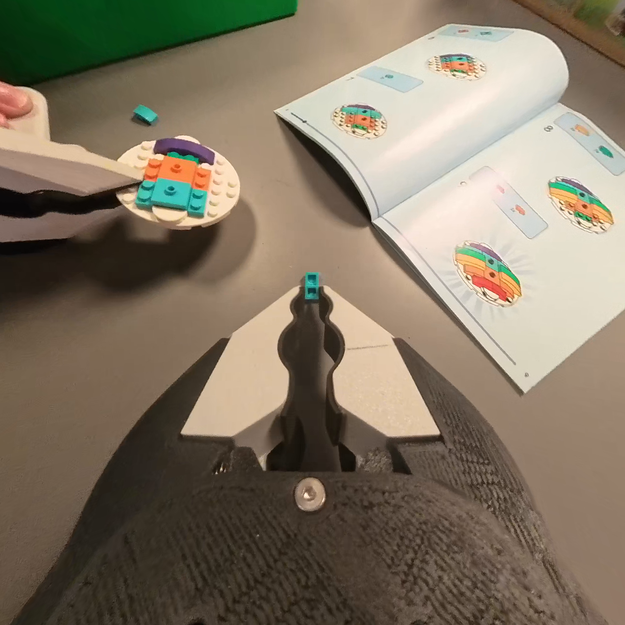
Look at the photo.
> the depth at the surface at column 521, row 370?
139 mm.
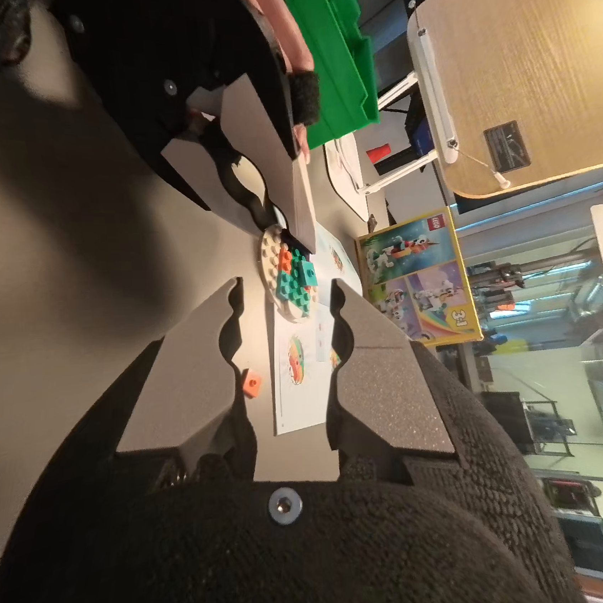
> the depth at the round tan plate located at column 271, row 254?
166 mm.
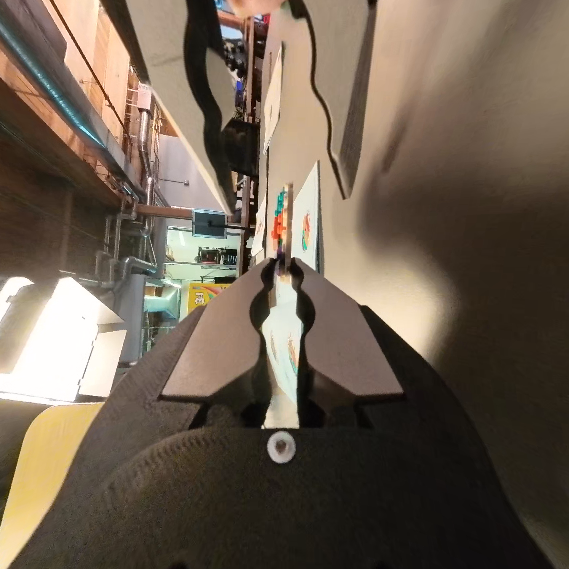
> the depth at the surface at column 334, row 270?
186 mm.
